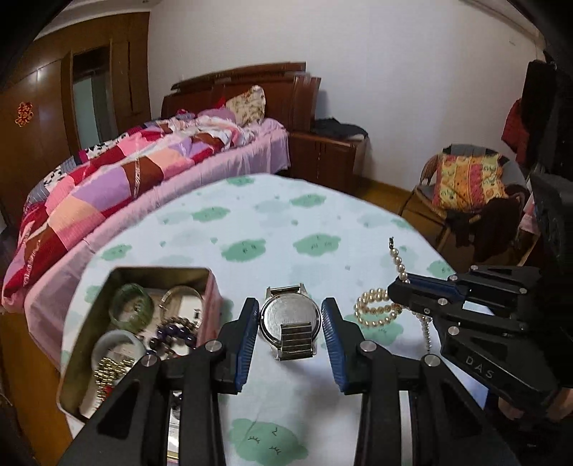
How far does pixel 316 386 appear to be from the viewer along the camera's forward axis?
17.4cm

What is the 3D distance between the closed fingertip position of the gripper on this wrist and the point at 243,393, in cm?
11.3

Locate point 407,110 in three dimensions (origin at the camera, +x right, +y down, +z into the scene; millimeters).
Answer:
(924, -1066, 1294)

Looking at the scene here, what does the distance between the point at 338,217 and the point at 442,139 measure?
1657 mm

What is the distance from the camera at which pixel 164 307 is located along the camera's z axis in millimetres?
231

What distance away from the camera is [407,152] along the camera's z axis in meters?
1.501

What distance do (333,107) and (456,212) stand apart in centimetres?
134.1

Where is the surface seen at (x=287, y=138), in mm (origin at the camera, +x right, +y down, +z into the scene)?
(-12, -824, 1533)

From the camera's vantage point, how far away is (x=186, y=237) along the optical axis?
33.3cm

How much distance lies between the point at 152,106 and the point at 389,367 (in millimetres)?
3917

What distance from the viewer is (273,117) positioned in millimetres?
1589

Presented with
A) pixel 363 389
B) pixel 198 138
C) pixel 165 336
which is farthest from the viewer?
pixel 198 138

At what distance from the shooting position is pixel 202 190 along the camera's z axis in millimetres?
439

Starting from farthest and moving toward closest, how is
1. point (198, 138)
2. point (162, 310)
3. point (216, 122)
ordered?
point (216, 122), point (198, 138), point (162, 310)

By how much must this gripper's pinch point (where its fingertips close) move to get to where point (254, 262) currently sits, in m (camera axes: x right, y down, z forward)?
(-0.047, -0.014, 0.167)

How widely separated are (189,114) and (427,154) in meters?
2.212

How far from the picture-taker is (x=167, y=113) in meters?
2.058

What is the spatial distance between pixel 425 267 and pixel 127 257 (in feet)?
1.508

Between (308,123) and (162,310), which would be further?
(308,123)

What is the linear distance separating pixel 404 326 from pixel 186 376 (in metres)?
0.234

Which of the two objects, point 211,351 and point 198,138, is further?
point 198,138

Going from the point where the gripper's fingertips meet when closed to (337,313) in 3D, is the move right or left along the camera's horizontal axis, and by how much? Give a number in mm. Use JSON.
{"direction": "right", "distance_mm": 24}

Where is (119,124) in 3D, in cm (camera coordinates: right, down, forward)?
(-240.3, -173.4, 204.7)

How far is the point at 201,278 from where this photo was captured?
239 millimetres

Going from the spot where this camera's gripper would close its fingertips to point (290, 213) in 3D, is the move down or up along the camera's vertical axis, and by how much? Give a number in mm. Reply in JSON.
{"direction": "up", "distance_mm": 94}

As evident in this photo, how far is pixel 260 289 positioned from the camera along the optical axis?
264 millimetres
